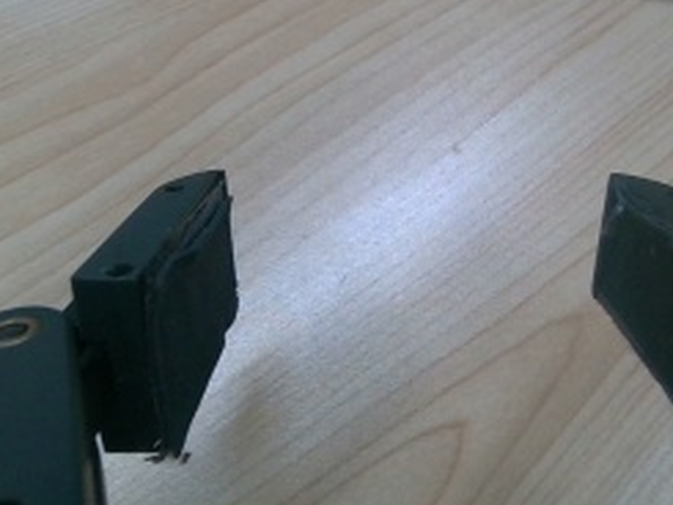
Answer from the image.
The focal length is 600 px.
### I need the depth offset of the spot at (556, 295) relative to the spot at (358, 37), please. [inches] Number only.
-1.4

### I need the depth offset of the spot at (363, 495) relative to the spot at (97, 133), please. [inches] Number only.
-1.4

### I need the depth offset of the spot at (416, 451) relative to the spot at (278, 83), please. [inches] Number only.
-1.6

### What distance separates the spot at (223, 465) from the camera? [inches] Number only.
4.9

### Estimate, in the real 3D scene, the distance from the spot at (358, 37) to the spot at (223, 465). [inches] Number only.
4.9

